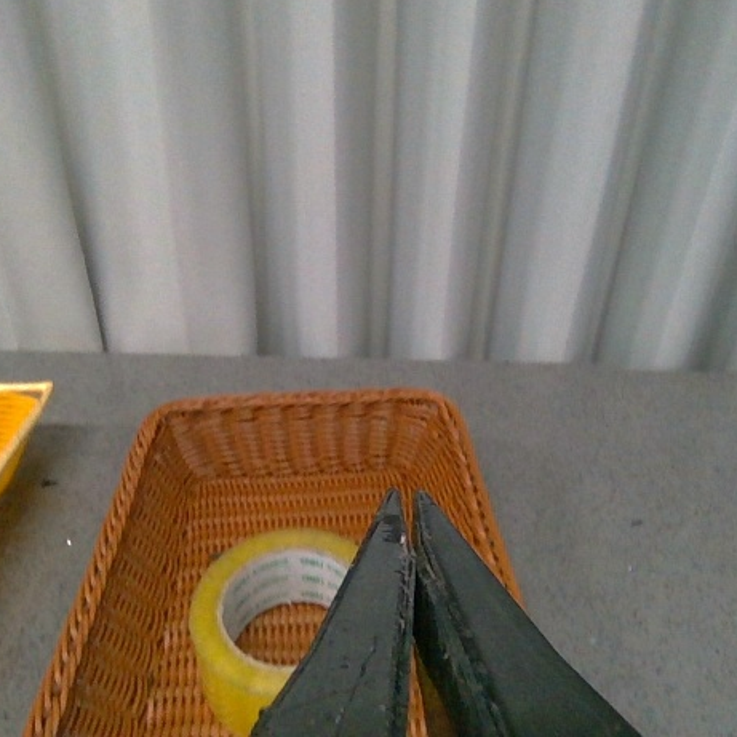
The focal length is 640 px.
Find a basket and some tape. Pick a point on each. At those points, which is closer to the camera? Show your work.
Basket: pixel (144, 512), depth ≈ 42.8 cm
Tape: pixel (253, 608), depth ≈ 38.8 cm
Depths: 38.8 < 42.8
Closer to the camera: tape
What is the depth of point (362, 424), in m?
0.510
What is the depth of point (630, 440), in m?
0.573
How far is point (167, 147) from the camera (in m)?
0.580
